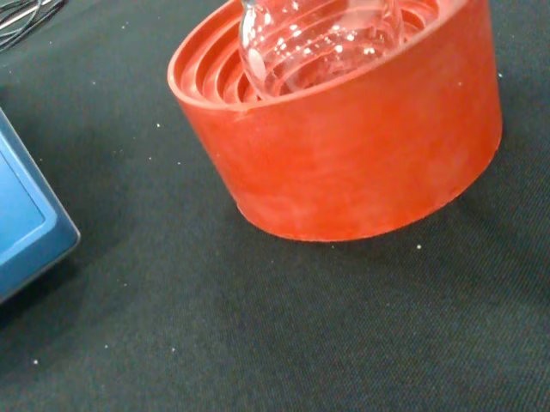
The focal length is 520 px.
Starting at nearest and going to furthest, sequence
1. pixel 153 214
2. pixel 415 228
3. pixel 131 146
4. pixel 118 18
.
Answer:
pixel 415 228
pixel 153 214
pixel 131 146
pixel 118 18

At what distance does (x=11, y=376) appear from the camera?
16.3cm

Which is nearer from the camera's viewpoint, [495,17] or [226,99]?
[226,99]

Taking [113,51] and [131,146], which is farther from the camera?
[113,51]

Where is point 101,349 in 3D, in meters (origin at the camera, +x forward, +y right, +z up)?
(0.157, -0.052, -0.043)

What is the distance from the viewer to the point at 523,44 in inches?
7.55

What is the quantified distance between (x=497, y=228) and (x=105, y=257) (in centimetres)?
13.0

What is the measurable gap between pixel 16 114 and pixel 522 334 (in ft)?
1.001

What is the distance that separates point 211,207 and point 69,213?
0.070m

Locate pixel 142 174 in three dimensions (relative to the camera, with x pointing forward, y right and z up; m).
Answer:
(0.221, -0.057, 0.014)

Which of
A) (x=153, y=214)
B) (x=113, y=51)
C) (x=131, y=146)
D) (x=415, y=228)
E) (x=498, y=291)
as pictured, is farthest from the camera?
(x=113, y=51)

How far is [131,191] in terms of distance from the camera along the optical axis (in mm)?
215

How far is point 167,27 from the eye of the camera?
0.338 meters

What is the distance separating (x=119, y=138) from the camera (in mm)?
252

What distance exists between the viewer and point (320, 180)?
0.138 metres

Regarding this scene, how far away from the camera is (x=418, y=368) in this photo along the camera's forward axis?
11.9cm

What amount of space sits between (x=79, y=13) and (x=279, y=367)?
0.394 meters

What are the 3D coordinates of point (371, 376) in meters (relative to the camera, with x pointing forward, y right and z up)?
(0.121, 0.022, -0.039)

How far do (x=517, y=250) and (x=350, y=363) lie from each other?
0.165 ft

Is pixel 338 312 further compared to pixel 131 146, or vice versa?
pixel 131 146

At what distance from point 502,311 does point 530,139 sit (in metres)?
0.061

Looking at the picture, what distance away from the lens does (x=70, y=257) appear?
7.75 inches

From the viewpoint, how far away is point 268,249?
6.41 inches
